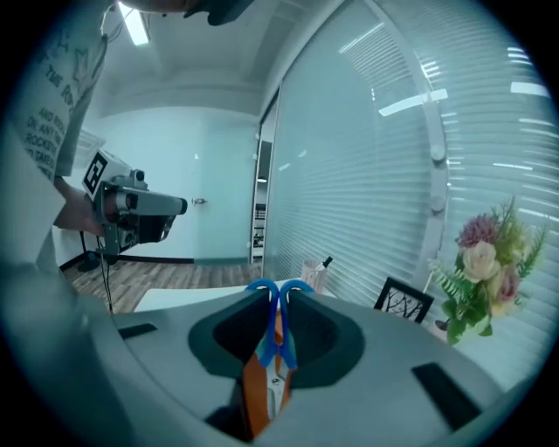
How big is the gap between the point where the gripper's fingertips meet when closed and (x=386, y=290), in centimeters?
29.7

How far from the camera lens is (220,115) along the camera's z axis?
5.377 ft

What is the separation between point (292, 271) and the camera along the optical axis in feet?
2.52

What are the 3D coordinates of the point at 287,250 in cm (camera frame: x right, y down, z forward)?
(4.6, 17.6, 83.8)

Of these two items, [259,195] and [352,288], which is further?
[259,195]

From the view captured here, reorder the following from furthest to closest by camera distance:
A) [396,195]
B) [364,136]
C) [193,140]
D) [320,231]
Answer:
[193,140] → [320,231] → [364,136] → [396,195]

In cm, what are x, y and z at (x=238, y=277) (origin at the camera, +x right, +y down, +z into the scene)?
(-61.6, 78.6, 177.1)

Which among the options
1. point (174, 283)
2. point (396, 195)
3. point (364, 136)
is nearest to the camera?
point (396, 195)

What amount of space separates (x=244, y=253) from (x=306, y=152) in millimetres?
1898

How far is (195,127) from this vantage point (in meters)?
1.55

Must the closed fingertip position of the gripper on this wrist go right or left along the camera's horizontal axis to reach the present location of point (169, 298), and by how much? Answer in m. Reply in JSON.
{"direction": "left", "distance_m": 0.330}

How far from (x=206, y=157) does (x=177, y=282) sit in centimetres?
178.8

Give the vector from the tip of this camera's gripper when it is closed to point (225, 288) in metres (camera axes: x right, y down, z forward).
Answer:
(-0.180, 0.171, 0.296)

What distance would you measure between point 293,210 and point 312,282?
0.46 meters

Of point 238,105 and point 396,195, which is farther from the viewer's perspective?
point 238,105

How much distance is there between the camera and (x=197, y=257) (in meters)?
1.85

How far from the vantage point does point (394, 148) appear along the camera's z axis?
25.4 centimetres

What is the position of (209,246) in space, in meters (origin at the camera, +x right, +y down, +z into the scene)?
(-1.121, 0.373, 1.900)

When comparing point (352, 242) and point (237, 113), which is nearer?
point (352, 242)

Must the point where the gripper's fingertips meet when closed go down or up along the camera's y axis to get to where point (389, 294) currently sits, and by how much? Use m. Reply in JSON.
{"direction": "down", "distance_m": 0.109}

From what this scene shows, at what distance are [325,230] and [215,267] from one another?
2007mm

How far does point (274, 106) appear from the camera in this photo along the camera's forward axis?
1.40 metres

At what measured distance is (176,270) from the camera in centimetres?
160.5

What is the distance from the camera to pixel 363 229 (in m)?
0.36

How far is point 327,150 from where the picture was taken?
498 mm

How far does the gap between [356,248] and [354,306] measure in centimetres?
36.5

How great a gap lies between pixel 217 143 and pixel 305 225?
6.378 ft
